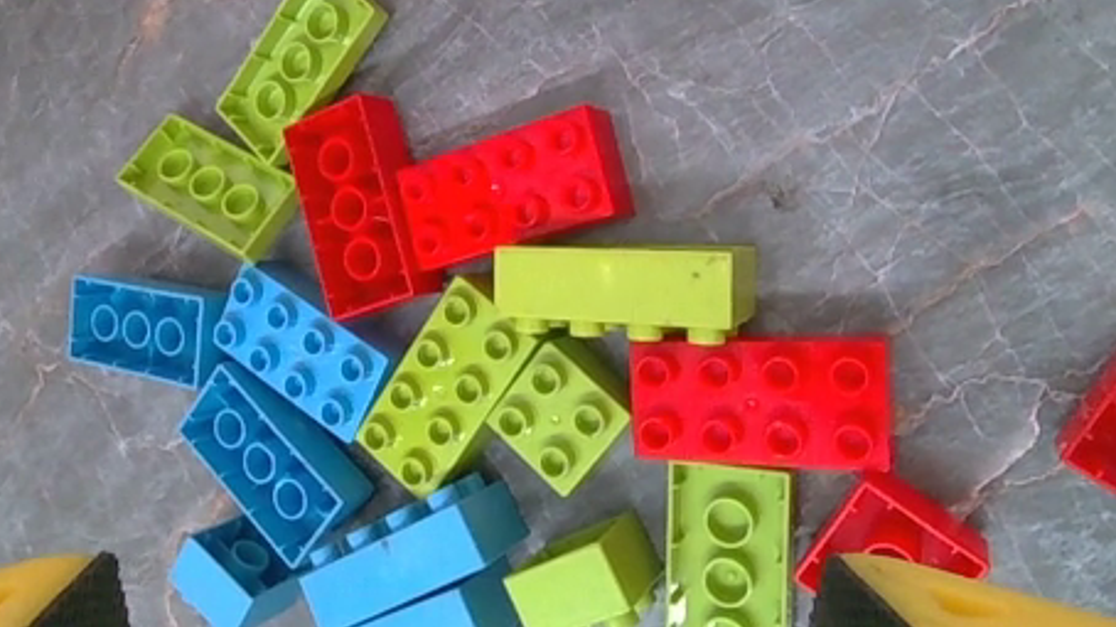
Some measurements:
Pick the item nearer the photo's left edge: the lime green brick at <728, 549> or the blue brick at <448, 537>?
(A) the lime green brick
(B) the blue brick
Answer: (B) the blue brick
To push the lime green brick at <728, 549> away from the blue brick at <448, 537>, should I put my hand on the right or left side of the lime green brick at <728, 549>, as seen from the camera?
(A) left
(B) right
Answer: (A) left
